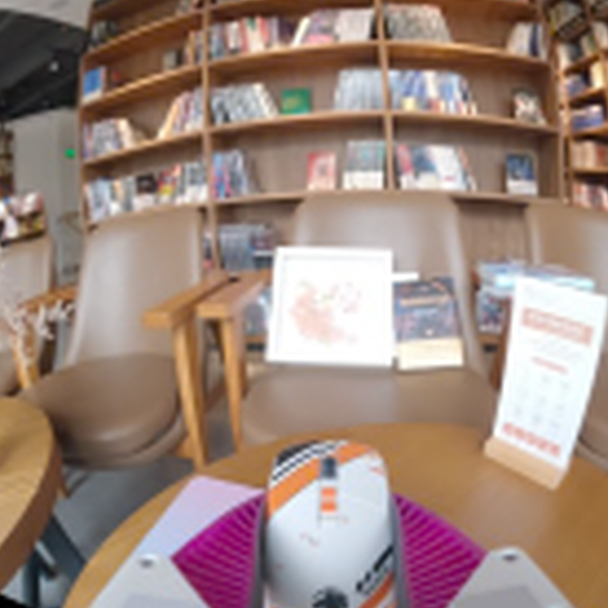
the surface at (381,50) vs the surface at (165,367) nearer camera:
The surface at (165,367).
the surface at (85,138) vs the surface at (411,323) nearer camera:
The surface at (411,323).
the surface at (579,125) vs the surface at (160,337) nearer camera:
The surface at (160,337).
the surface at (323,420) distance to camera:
64.5 centimetres.
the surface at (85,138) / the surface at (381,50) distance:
165.0 centimetres.
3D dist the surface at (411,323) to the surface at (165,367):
61.1 centimetres.
